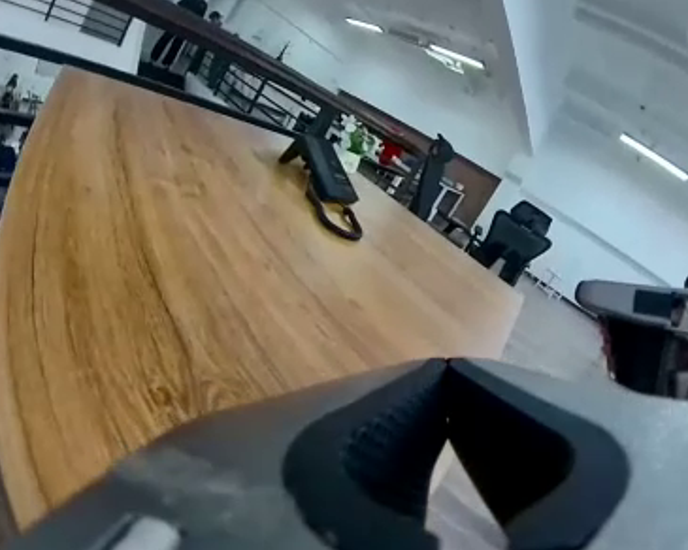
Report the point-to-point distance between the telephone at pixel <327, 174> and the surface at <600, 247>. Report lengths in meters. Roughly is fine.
Approximately 5.1 metres.
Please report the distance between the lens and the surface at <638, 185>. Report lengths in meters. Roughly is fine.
Approximately 2.9 metres.
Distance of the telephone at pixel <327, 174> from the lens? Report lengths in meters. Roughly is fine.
Approximately 0.6 metres.
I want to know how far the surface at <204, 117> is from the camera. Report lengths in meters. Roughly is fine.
Approximately 0.7 metres.
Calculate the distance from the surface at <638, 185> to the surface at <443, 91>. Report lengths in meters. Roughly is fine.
Approximately 4.1 metres.
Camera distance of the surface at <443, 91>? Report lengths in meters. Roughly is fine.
Approximately 4.4 metres.
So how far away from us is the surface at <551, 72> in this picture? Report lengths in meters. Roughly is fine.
Approximately 2.2 metres.
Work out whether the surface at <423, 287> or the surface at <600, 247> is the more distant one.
The surface at <600, 247>.
